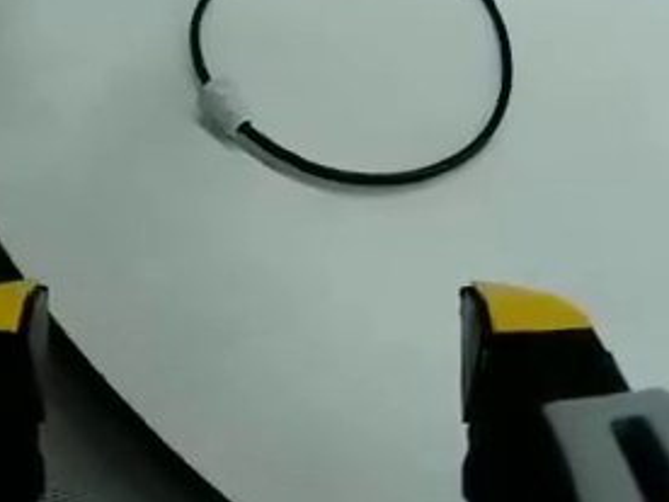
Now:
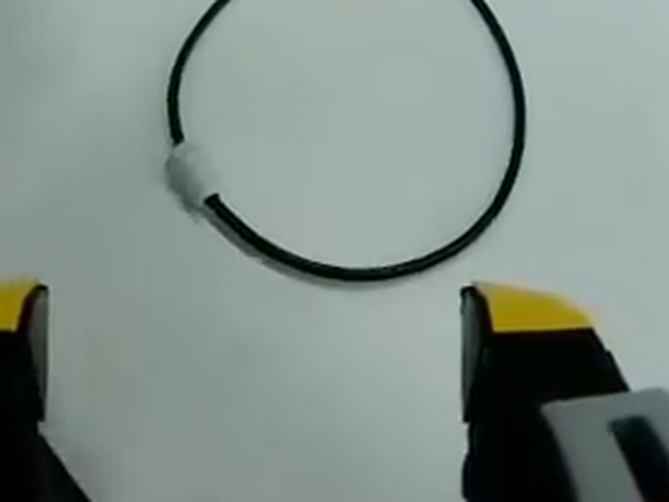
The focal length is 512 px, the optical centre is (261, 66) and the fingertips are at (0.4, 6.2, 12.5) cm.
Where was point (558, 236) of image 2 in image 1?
[544, 174]
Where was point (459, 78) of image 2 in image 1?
[448, 25]
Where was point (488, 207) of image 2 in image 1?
[484, 128]
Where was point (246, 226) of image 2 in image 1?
[276, 146]
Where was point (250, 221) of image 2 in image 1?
[278, 145]
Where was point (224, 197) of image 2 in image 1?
[254, 123]
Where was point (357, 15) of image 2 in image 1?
out of view
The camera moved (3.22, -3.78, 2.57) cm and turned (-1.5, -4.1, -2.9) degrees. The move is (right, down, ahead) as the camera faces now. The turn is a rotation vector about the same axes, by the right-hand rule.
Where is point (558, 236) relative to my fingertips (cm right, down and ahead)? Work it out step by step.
Match in image 1: (544, 174)
Lens distortion: too large to triangulate
Estimated depth: about 21.5 cm
Right of the camera: about 14.9 cm
Down from the camera: about 8.5 cm
From the fingertips = (right, down, depth) - fingertips = (14.9, 8.5, 21.5) - (0.4, 6.2, 12.5) = (14.5, 2.3, 9.0) cm
If I closed now, would that point be between the fingertips? no
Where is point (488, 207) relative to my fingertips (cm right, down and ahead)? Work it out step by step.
Match in image 1: (484, 128)
Lens distortion: too large to triangulate
Estimated depth: about 23.1 cm
Right of the camera: about 11.3 cm
Down from the camera: about 7.1 cm
From the fingertips = (right, down, depth) - fingertips = (11.3, 7.1, 23.1) - (0.4, 6.2, 12.5) = (10.9, 0.9, 10.6) cm
If I closed now, would that point be between the fingertips? no
